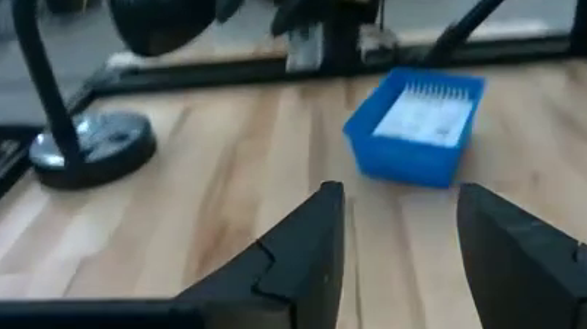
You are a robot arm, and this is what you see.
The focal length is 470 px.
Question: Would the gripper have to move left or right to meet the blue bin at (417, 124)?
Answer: right

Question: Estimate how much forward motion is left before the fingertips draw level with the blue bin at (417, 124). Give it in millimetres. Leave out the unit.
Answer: 358

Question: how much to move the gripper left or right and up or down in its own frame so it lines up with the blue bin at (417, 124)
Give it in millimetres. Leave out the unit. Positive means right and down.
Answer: [47, 114]

